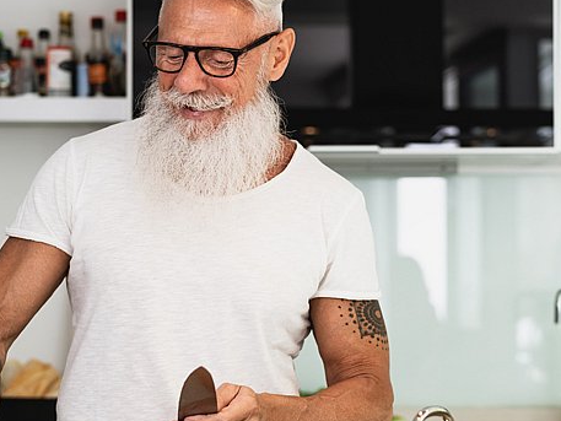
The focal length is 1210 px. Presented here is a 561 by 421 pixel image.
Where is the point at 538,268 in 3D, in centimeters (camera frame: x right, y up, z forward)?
(74, -17, 343)

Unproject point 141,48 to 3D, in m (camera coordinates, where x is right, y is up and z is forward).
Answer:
(-0.35, 0.41, 3.06)

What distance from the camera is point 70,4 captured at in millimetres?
3419

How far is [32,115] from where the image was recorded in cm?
314

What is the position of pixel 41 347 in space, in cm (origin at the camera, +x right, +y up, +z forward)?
(-67, -39, 340)

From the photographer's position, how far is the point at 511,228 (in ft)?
11.3

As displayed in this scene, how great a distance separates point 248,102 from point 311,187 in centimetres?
17

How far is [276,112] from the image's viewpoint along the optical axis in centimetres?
208

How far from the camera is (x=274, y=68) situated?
2.04 m

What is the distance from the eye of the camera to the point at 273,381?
1.86 meters

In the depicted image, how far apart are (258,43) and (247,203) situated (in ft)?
0.83

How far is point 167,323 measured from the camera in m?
1.82

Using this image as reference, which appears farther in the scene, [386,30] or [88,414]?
[386,30]

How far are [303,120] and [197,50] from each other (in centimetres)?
117

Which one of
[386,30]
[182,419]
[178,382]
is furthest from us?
[386,30]

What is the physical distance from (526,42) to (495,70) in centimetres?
11

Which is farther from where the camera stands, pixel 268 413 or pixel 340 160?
pixel 340 160

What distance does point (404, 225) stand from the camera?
346 cm

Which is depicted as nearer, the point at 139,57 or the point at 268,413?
the point at 268,413

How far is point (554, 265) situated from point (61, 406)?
1.93m

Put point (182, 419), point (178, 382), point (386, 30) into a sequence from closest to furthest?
point (182, 419) → point (178, 382) → point (386, 30)

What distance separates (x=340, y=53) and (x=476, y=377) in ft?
3.45

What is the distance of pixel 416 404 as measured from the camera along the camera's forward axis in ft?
11.2
